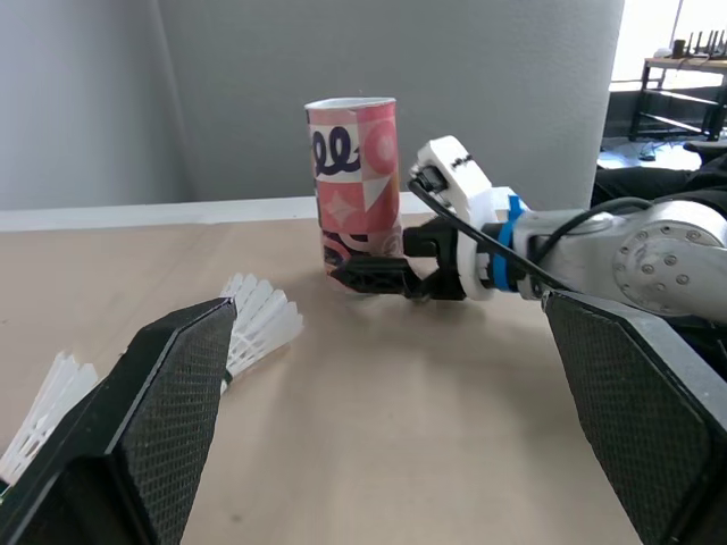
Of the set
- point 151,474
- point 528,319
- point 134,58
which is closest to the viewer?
point 151,474

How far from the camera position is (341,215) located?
0.335 meters

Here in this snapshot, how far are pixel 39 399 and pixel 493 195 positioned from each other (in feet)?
0.980

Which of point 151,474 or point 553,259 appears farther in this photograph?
point 553,259

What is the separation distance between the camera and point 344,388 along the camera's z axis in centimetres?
27.0

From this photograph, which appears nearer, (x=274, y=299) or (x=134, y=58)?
(x=274, y=299)

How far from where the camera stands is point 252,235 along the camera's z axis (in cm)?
51.2

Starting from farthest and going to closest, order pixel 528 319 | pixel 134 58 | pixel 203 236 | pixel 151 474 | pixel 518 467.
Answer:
pixel 134 58 → pixel 203 236 → pixel 528 319 → pixel 518 467 → pixel 151 474

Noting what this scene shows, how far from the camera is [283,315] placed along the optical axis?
0.940ft

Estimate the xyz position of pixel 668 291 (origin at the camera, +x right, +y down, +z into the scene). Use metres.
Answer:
(0.158, 0.009, 0.229)

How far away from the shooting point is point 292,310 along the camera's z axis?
29.3cm

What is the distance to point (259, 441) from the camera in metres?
0.237

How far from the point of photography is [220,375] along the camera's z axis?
0.305ft

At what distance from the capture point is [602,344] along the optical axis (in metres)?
0.080

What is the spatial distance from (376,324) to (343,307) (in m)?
0.038

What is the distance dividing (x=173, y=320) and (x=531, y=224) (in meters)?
0.248

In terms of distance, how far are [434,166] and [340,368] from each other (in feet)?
0.492

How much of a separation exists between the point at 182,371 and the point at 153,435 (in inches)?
0.48

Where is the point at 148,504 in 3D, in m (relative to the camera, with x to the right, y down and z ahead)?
(-0.030, 0.032, 0.061)

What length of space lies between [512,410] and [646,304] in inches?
3.65

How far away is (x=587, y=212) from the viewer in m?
0.263

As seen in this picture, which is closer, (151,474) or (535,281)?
(151,474)

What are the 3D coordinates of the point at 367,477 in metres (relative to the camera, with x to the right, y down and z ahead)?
(0.001, 0.098, 0.214)
